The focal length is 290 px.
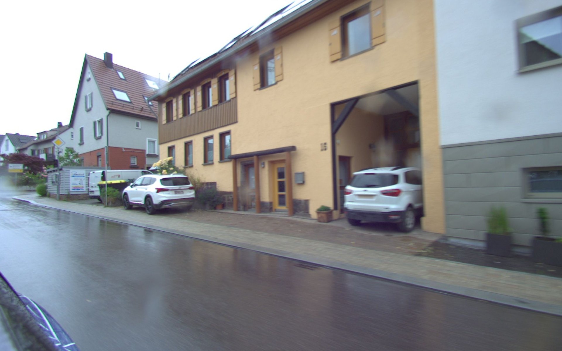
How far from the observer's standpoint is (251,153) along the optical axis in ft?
38.7

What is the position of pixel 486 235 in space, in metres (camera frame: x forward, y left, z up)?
(6.02, -4.33, -1.22)

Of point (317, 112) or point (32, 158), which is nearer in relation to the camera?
point (317, 112)

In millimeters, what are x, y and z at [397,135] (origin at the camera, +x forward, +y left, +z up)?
(13143, -5427, 1711)

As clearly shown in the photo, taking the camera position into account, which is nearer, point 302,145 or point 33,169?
point 302,145

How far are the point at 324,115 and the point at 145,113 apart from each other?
21.9 metres

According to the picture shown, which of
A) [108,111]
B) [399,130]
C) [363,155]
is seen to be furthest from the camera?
[108,111]

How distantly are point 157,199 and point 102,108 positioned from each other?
17159mm

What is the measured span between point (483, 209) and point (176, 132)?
49.4ft

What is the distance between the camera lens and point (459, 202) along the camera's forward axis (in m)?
6.42

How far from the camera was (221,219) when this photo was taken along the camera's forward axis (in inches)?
421

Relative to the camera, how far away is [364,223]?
811 cm

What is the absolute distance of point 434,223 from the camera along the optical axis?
24.0ft

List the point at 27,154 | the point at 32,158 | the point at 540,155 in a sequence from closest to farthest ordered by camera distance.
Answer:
the point at 540,155 → the point at 32,158 → the point at 27,154

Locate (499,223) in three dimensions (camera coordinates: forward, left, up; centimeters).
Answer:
(563, -430, -91)

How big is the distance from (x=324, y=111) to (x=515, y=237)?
607 cm

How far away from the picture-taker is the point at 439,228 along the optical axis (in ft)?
23.8

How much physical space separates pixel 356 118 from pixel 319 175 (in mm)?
2708

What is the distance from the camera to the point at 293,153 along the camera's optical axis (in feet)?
34.9

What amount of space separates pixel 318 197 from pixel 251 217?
2.61 m

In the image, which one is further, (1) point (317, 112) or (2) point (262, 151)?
(2) point (262, 151)

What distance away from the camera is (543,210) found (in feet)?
17.7

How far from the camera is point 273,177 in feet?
38.3
